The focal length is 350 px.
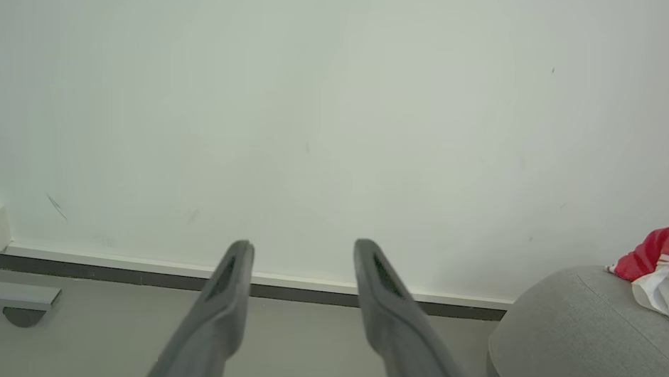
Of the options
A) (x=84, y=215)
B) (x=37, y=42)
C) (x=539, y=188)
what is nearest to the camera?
(x=37, y=42)

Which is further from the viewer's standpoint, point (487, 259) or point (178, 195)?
point (487, 259)

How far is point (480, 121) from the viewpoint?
2.333 feet

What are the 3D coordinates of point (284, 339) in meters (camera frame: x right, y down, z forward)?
(-0.106, 0.326, 0.714)

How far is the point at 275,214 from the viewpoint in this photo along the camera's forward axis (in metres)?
0.722

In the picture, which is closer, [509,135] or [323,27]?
[323,27]

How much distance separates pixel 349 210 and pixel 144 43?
487 millimetres

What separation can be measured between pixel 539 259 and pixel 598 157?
0.872 feet

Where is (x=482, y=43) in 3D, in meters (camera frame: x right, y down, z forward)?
(0.254, -0.249, 0.650)

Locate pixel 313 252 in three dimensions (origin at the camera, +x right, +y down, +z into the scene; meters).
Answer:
(-0.048, 0.146, 0.778)

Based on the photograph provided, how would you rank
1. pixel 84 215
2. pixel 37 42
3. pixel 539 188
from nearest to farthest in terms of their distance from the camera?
pixel 37 42, pixel 84 215, pixel 539 188

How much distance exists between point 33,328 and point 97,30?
0.555 m

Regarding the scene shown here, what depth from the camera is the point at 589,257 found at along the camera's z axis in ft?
2.991

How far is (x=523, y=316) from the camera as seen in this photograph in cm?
62.6

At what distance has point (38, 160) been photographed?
594 millimetres

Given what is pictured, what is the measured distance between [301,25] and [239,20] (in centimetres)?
10.2

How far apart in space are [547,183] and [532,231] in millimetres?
124

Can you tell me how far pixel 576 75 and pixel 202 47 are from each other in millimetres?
679

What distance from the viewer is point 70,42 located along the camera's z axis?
53.4 cm

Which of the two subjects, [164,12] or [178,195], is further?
[178,195]

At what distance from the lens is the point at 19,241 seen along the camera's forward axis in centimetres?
64.7

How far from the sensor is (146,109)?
0.595 m

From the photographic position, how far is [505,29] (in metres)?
0.646
